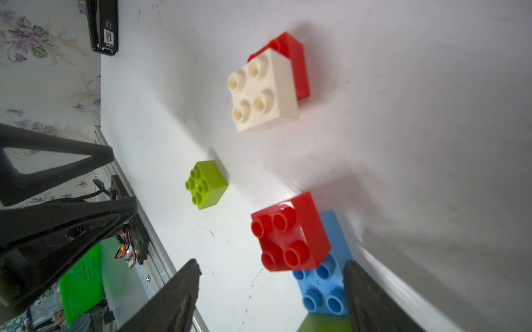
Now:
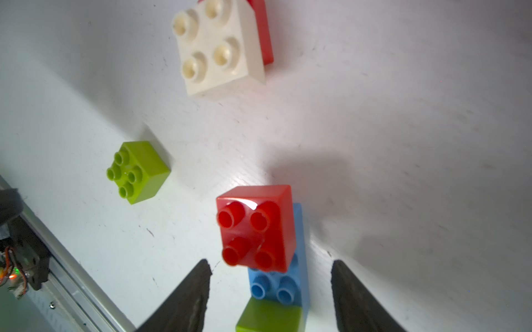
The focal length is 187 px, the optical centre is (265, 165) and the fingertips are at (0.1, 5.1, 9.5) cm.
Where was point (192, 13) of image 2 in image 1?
[241, 72]
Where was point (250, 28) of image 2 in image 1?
[284, 78]
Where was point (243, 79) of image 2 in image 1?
[277, 119]
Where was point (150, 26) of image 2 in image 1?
[218, 73]
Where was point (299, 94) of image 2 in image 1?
[333, 122]
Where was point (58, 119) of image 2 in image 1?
[160, 142]
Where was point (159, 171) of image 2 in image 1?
[219, 185]
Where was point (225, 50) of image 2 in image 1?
[263, 98]
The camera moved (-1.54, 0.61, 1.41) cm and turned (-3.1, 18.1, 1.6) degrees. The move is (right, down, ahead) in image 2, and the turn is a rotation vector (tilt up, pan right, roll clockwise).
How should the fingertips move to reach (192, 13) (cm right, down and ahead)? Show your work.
Same point in image 1: (241, 72)
Lens distortion: small
Without the rotation = (241, 72) rotated by (3.1, -18.1, -1.6) degrees = (171, 50)
Shift in y = 50 - 13 = 37 px
Pixels from centre = 50 - 165 = -115 px
Depth = (focal length × move down - pixels from centre × move ahead) / shift = (187 × 0.61 - (-115) × 1.41) / 37 = (114.07 - (-162.15)) / 37 = 276.22 / 37 = 7.5 cm
Right of the camera ≈ -2.9 cm
Down from the camera ≈ -5.7 cm
From the fingertips = (right, down, depth) - fingertips = (-2.9, -5.7, 7.5) - (0.1, 5.1, 9.5) = (-3.0, -10.8, -2.0) cm
Would closing now pinch that exact spot? no
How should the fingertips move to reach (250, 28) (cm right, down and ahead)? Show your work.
Same point in image 1: (284, 78)
Lens distortion: small
Without the rotation = (284, 78) rotated by (3.1, -18.1, -1.6) degrees = (221, 64)
Shift in y = 64 - 28 = 36 px
Pixels from centre = 64 - 165 = -101 px
Depth = (focal length × move down - pixels from centre × move ahead) / shift = (187 × 0.61 - (-101) × 1.41) / 36 = (114.07 - (-142.41)) / 36 = 256.48 / 36 = 7.1 cm
Right of the camera ≈ -0.6 cm
Down from the camera ≈ -4.9 cm
From the fingertips = (right, down, depth) - fingertips = (-0.6, -4.9, 7.1) - (0.1, 5.1, 9.5) = (-0.7, -10.0, -2.4) cm
Would closing now pinch that exact spot? no
